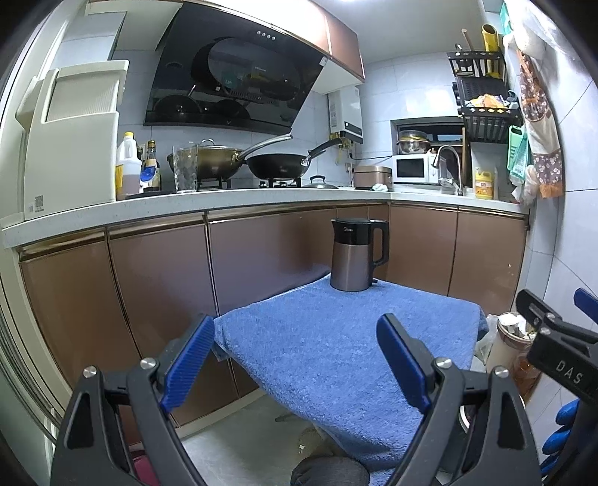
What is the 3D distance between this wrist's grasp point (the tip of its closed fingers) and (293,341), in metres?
0.40

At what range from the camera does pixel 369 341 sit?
0.48 meters

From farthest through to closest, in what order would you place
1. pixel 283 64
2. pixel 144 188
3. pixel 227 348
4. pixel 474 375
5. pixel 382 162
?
1. pixel 382 162
2. pixel 283 64
3. pixel 144 188
4. pixel 227 348
5. pixel 474 375

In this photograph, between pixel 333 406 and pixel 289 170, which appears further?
pixel 289 170

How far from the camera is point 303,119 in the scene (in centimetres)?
149.2

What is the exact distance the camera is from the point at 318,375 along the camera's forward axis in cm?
38.5

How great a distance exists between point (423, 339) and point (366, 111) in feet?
6.75

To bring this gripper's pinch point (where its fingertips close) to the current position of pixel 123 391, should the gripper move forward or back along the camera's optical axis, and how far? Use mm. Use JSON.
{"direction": "back", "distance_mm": 74}

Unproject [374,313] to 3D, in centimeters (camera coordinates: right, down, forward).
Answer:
(22.2, 17.4, 60.4)

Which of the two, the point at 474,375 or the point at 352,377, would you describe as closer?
the point at 474,375

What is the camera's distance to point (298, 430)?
2.119ft

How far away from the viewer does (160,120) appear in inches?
31.43

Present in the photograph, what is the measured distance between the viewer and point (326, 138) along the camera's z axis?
66.27 inches

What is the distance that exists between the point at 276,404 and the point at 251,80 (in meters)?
1.44

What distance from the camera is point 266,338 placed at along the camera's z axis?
1.675 ft

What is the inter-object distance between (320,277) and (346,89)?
164.1 centimetres

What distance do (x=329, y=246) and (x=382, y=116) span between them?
5.128 ft

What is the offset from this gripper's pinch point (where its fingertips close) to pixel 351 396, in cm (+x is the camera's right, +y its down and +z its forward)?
(9.4, 20.9, 19.0)

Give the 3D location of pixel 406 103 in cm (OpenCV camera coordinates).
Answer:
(96.7, -129.8, 152.7)

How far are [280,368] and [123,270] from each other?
1.322ft

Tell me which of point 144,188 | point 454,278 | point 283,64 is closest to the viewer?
point 144,188

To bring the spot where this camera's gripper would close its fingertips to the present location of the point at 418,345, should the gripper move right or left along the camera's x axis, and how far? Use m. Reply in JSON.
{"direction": "right", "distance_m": 0.054}

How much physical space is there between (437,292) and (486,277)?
1.107ft

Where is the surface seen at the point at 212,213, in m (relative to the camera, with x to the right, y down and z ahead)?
(-0.214, -0.098, 0.559)

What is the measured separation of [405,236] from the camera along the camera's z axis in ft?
4.33

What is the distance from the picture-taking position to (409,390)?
0.237ft
